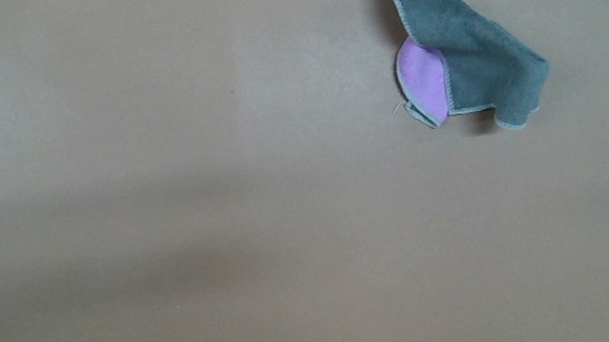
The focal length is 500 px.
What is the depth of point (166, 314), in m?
0.588
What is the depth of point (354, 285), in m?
0.583
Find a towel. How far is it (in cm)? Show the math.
Position in the image: (462, 65)
Edge pixels: (416, 118), (482, 17)
Size in the image = √((482 − 416)² + (118 − 17)²) = 121 px
Real size ≈ 12.9 cm
Distance from the camera = focal length × real size ÷ size in the image = 500 × 12.9 ÷ 121 = 53.3 cm
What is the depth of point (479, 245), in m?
0.578
